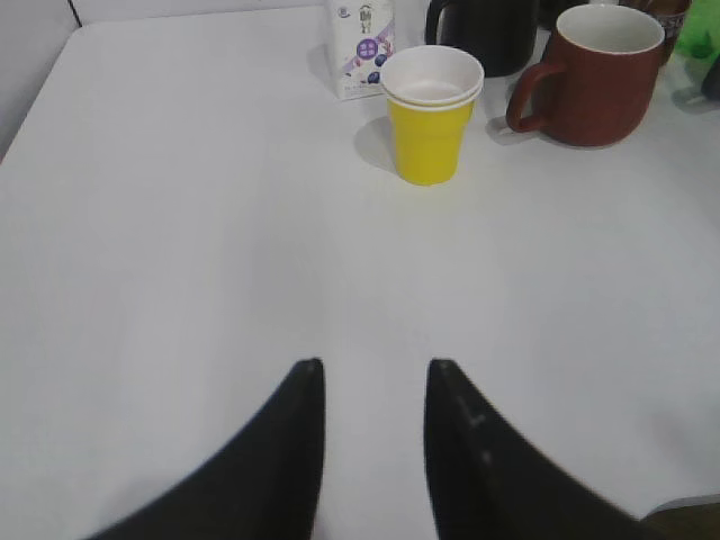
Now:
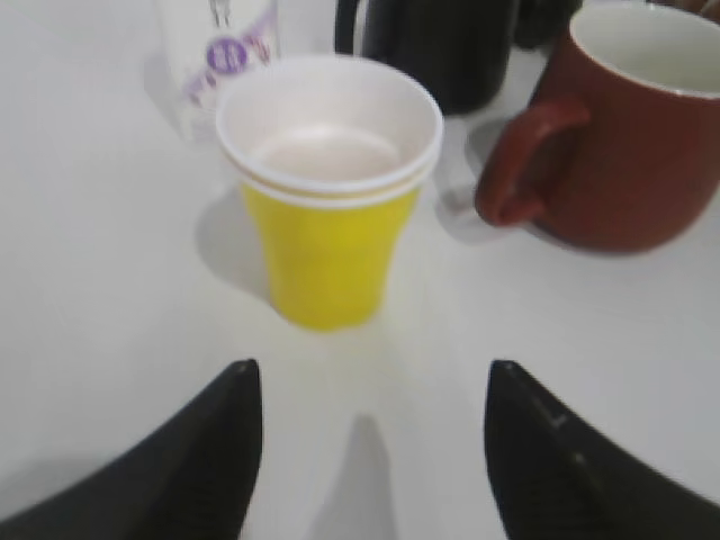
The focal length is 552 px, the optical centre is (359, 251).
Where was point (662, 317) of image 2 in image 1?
[610, 176]
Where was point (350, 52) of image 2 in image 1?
[434, 43]
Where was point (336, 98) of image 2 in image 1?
[431, 65]
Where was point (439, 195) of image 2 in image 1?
[488, 120]
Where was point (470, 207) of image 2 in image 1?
[506, 125]
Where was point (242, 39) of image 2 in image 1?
[376, 39]
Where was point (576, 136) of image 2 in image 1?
[560, 79]
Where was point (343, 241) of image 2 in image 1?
[437, 129]
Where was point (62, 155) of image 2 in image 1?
[276, 110]
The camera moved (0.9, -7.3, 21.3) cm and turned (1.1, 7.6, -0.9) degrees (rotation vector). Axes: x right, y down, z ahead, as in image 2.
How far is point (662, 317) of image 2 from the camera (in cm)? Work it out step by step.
Same point in image 1: (610, 176)
Lens distortion: small
With the camera's turn undone = (610, 176) rotated by (-1.1, -7.6, 0.9) degrees = (527, 193)
Disparity in x = 527 - 662 = -135 px
Pixels from centre = 527 - 359 = 168 px
Depth = (focal length × move right - pixels from centre × move ahead) / disparity = (552 × 0.9 - 168 × 21.3) / (-135) = (496.8 - 3578.4) / (-135) = -3081.6 / (-135) = 22.8 cm
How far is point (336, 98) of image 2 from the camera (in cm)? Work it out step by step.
Same point in image 1: (431, 65)
Lens distortion: small
With the camera's turn undone = (431, 65) rotated by (-1.1, -7.6, 0.9) degrees = (360, 79)
Disparity in x = 360 - 336 = 24 px
Pixels from centre = 360 - 359 = 1 px
Depth = (focal length × move right - pixels from centre × move ahead) / disparity = (552 × 0.9 - 1 × 21.3) / 24 = (496.8 - 21.3) / 24 = 475.5 / 24 = 19.8 cm
